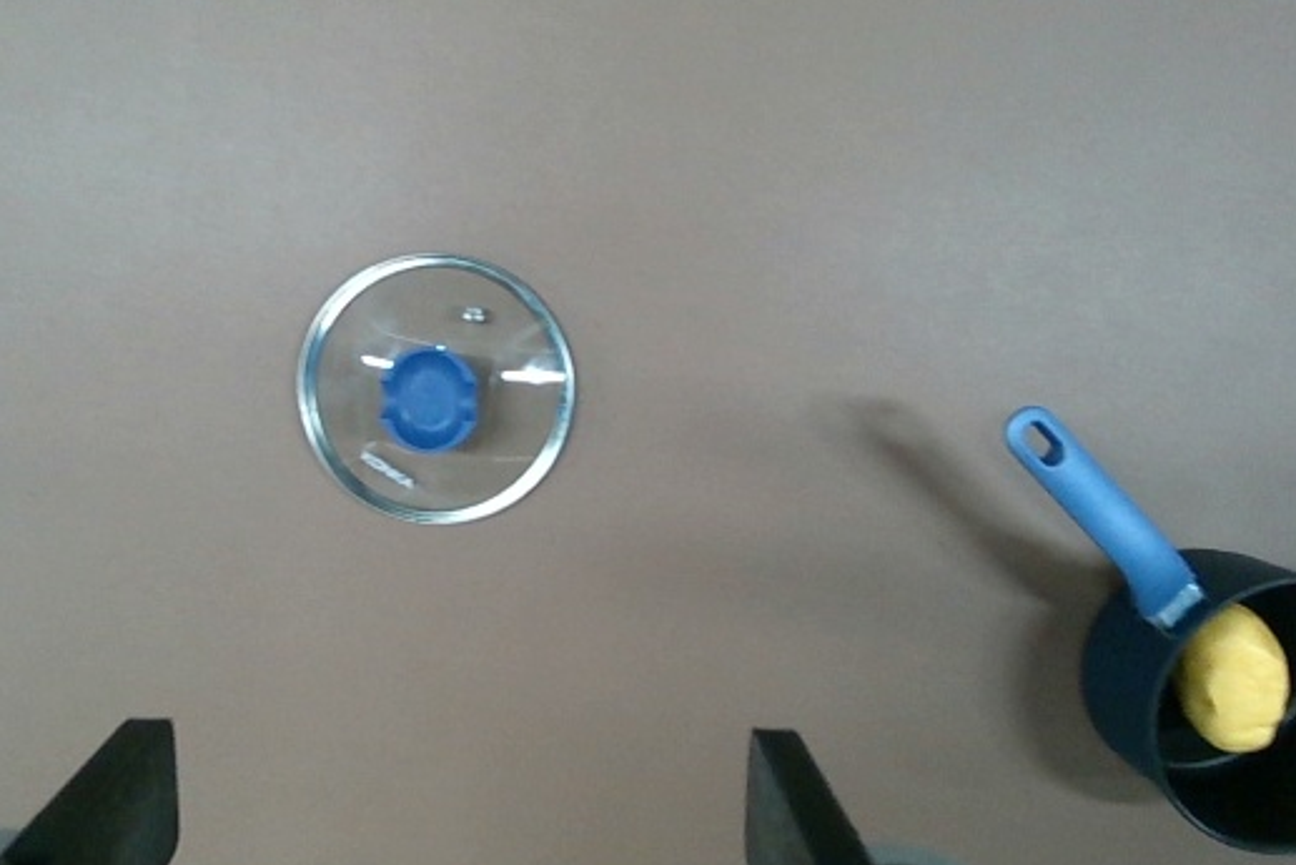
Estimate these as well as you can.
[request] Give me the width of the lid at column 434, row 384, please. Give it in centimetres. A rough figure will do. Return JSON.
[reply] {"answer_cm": 17}
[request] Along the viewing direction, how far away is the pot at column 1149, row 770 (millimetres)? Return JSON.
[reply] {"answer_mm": 581}
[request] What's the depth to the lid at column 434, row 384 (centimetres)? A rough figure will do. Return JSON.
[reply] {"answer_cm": 57}
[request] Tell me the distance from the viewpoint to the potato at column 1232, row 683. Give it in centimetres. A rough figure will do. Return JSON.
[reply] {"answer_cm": 56}
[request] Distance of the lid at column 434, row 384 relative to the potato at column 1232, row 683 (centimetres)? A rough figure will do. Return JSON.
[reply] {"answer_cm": 50}
